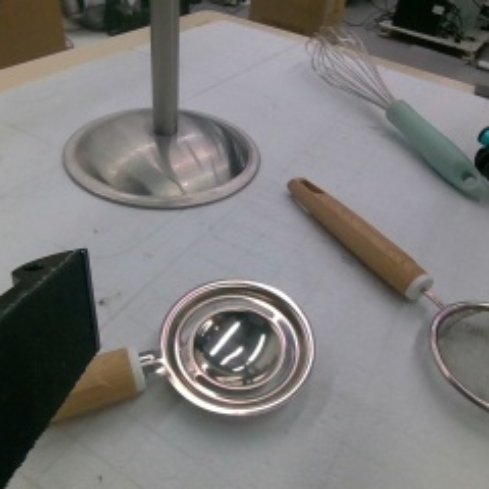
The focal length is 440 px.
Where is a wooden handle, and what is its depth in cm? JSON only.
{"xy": [355, 239], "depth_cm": 27.2}
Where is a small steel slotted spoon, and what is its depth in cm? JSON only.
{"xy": [239, 347], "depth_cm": 20.1}
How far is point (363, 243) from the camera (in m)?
0.27
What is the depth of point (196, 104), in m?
0.42
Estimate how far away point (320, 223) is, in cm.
29.6
